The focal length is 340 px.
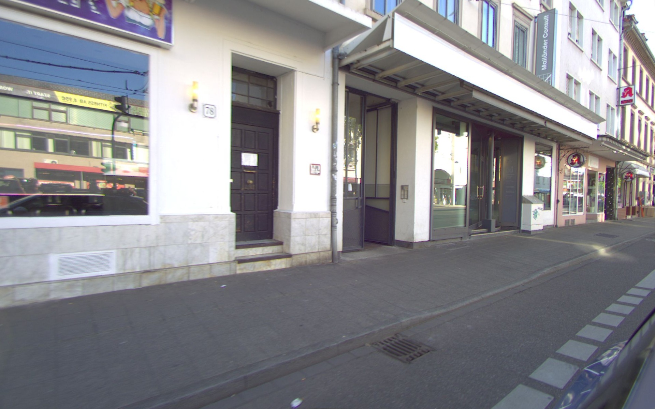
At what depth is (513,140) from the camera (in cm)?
1231

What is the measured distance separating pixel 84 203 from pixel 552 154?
16161 millimetres

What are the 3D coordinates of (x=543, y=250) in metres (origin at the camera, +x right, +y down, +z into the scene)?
(5.69, 1.24, 8.74)

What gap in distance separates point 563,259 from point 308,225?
19.8 feet

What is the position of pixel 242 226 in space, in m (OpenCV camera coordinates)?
(-1.43, 0.44, 6.01)

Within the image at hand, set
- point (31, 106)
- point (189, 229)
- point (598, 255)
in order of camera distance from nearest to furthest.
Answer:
point (189, 229) < point (31, 106) < point (598, 255)

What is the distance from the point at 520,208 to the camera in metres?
12.2

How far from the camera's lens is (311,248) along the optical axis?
20.5 feet

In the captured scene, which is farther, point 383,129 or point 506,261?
point 383,129

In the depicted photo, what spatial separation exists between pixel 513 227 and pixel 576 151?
193 inches

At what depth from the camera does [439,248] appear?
8.16 meters

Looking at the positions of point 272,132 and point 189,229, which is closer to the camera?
point 189,229

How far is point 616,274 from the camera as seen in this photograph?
6.82 m

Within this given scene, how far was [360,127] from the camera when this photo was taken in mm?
9602

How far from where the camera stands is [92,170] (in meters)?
4.19

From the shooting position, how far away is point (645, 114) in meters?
25.5

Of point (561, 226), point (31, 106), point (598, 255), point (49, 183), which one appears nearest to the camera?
point (49, 183)

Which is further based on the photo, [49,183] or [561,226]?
[561,226]

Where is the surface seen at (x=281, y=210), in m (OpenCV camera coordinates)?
(-0.76, 0.17, 6.16)

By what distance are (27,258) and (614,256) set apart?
39.7 feet

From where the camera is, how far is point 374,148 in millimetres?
9344

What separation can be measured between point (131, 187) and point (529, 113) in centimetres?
968

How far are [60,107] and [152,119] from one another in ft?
19.1
